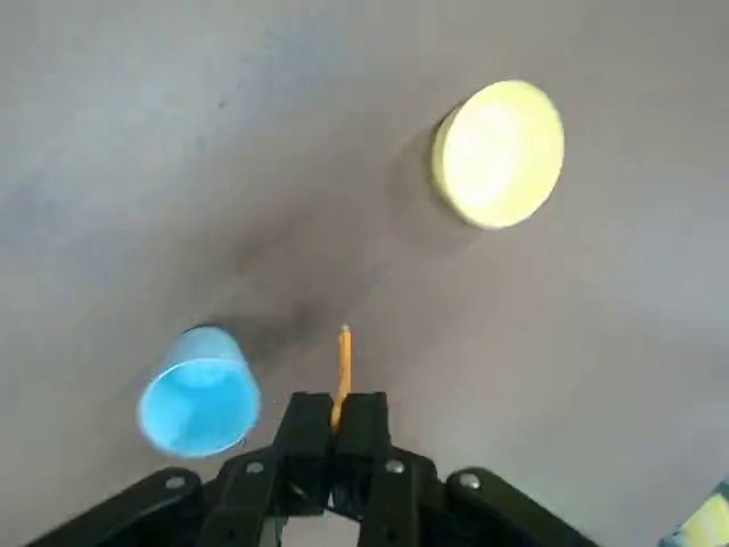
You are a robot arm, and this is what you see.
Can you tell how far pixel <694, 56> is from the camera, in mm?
469 mm

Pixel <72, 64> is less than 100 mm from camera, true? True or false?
false

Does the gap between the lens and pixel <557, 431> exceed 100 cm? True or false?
false

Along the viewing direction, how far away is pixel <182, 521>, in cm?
9.3 cm

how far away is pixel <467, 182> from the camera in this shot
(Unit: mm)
413 mm

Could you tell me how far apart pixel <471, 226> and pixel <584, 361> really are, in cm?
25.2 cm

